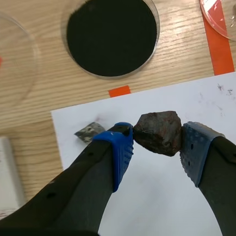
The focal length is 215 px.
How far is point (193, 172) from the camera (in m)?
0.13
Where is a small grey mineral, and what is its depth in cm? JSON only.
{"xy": [91, 131], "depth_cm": 18.1}
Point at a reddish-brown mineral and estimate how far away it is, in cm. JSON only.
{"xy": [159, 132], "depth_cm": 13.2}
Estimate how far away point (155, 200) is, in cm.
20.4
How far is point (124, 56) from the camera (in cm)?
19.9
